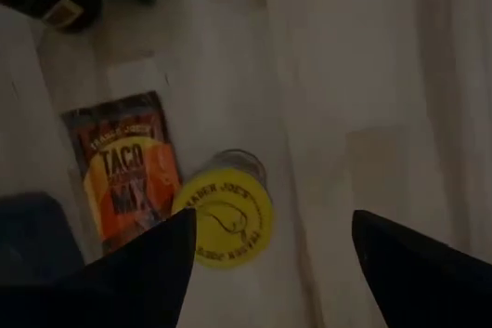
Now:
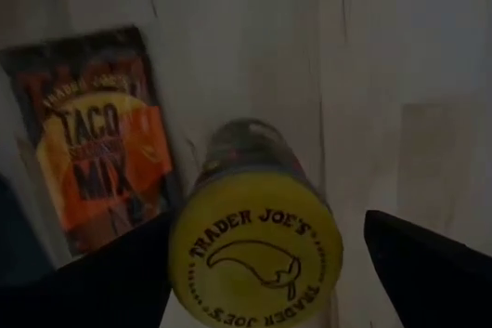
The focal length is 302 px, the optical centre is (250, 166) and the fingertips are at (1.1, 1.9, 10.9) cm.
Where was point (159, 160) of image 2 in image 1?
[170, 183]
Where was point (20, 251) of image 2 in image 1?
[67, 256]
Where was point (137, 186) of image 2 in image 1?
[155, 203]
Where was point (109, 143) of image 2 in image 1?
[135, 172]
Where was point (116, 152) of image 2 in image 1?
[140, 179]
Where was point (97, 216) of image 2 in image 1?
[126, 226]
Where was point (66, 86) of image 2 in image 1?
[107, 134]
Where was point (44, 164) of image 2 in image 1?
[88, 190]
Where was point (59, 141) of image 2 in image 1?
[101, 172]
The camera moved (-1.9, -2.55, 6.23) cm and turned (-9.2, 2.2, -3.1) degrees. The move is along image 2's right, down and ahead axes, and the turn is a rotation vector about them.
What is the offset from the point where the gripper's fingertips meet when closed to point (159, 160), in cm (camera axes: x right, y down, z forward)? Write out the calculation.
Same point in image 1: (170, 183)
Lens distortion: small
Corrected for the turn = (170, 183) rotated by (9.2, -2.2, 3.1) degrees = (158, 130)
Shift in y = 130 - 160 = -30 px
Pixels from centre = 130 - 166 = -36 px
Depth = (focal length × move down - pixels from centre × move ahead) / shift = (302 × (-2.55) - (-36) × 6.23) / (-30) = (-770.1 - (-224.28)) / (-30) = -545.82 / (-30) = 18.2 cm
Right of the camera = (x - centre x) × depth / focal length = (159 - 250) × 18.2 / 302 = -5.5 cm
Down from the camera = (y - centre y) × depth / focal length = (160 - 166) × 18.2 / 302 = -0.4 cm
From the fingertips = (right, down, depth) - fingertips = (-5.5, -0.4, 18.2) - (1.1, 1.9, 10.9) = (-6.6, -2.3, 7.3) cm
Is that point where the fingertips would close? no
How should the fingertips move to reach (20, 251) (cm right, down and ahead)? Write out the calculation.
Same point in image 1: (67, 256)
Lens distortion: small
Corrected for the turn = (67, 256) rotated by (9.2, -2.2, 3.1) degrees = (54, 197)
Shift in y = 197 - 251 = -54 px
Pixels from centre = 197 - 166 = 31 px
Depth = (focal length × move down - pixels from centre × move ahead) / shift = (302 × (-2.55) - 31 × 6.23) / (-54) = (-770.1 - 193.13) / (-54) = -963.23 / (-54) = 17.8 cm
Right of the camera ≈ -13.7 cm
Down from the camera ≈ 5.1 cm
From the fingertips = (right, down, depth) - fingertips = (-13.7, 5.1, 17.8) - (1.1, 1.9, 10.9) = (-14.8, 3.2, 6.9) cm
Is that point where the fingertips would close? no
